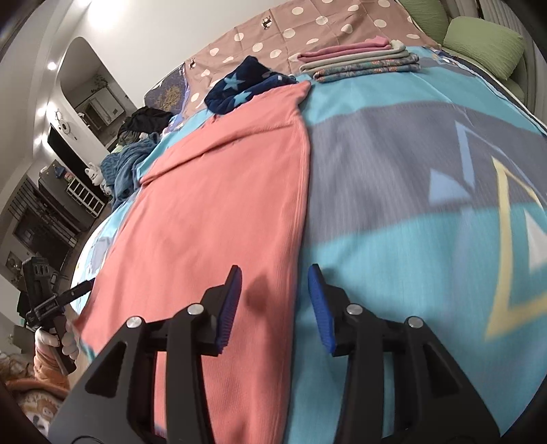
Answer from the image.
less depth (the spot at x=299, y=180 vs the spot at x=437, y=262): The spot at x=437, y=262
camera-to-spot at x=156, y=116 distance: 1186 mm
camera-to-spot at x=152, y=181 distance: 395 mm
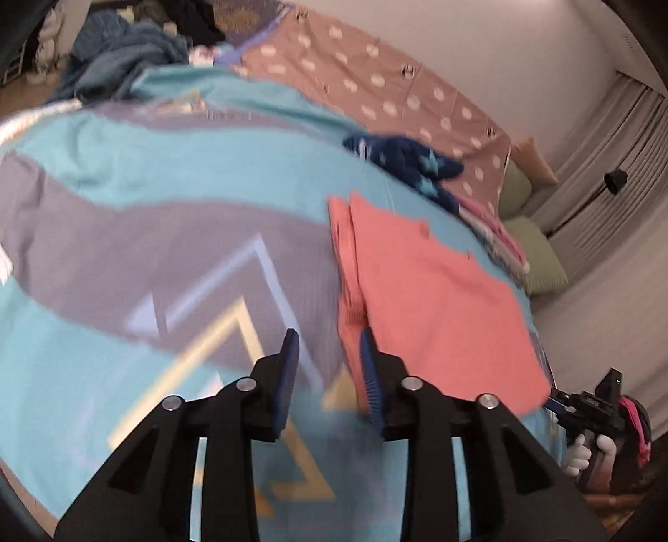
less depth (the spot at x=198, y=131 vs the spot at x=158, y=154): The spot at x=158, y=154
camera-to-spot at x=269, y=284 distance: 200 mm
camera-to-spot at x=402, y=172 distance: 483 mm
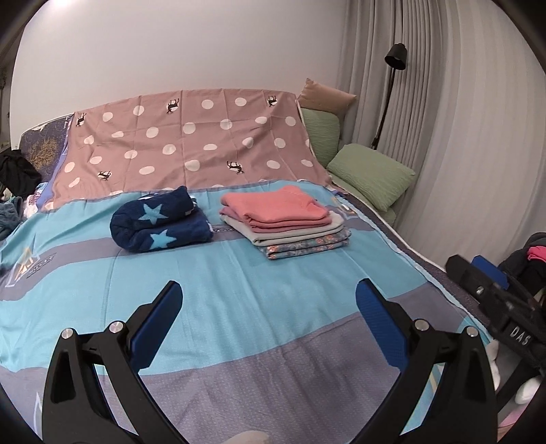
less depth (the spot at x=300, y=49 vs the spot at x=100, y=254): The spot at x=100, y=254
camera-to-spot at x=307, y=198 distance: 540 mm
camera-to-spot at x=151, y=243 distance: 365 mm
